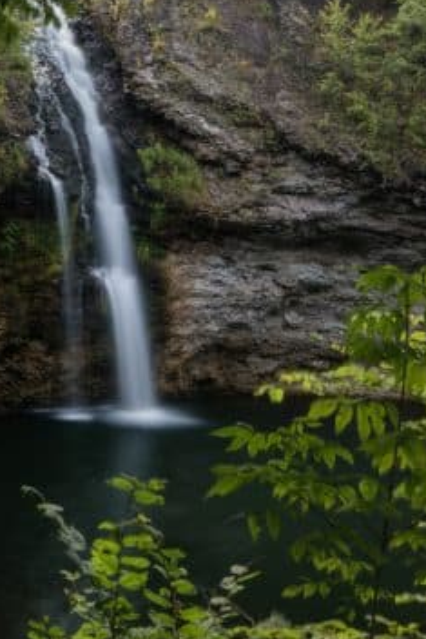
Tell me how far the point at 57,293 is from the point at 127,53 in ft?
24.2

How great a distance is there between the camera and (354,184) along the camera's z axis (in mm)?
20169

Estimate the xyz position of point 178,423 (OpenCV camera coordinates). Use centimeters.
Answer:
(-82, 245, 1703)

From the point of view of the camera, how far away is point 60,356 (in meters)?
18.3

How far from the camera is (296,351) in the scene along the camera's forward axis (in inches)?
773

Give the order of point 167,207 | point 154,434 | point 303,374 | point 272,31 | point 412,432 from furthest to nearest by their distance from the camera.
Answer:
point 272,31
point 167,207
point 154,434
point 303,374
point 412,432

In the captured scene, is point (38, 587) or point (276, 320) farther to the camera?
point (276, 320)

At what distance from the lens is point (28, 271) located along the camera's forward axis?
57.8 feet

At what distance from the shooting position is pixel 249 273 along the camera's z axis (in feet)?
64.9

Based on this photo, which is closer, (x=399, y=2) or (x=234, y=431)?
(x=234, y=431)

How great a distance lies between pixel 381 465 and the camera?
212 centimetres

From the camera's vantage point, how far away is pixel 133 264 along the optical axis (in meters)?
19.2

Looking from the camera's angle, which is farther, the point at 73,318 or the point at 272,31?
the point at 272,31

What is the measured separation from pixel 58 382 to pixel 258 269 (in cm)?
611

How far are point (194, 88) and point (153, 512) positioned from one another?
1306 cm

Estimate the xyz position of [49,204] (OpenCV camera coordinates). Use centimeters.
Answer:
(-410, -288, 1821)

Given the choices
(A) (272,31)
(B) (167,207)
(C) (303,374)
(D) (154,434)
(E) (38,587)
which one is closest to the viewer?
(C) (303,374)

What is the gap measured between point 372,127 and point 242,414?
28.7ft

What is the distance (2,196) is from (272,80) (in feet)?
29.7

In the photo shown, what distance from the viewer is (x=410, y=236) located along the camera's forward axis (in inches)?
794

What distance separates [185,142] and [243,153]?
5.25ft

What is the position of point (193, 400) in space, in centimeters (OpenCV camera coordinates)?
(-53, 214, 1918)

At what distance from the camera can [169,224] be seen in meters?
19.3
